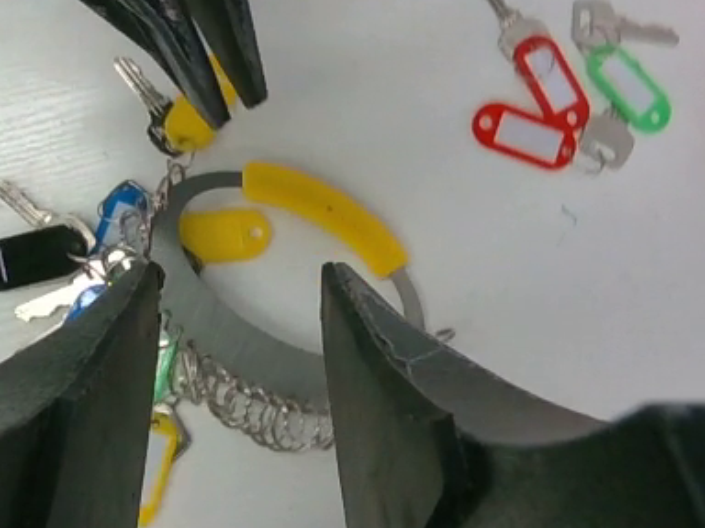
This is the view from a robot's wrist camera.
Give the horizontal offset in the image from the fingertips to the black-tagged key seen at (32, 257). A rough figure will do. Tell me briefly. Approximately 89 mm left.
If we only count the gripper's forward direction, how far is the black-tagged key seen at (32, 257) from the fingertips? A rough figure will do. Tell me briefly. 88 mm ahead.
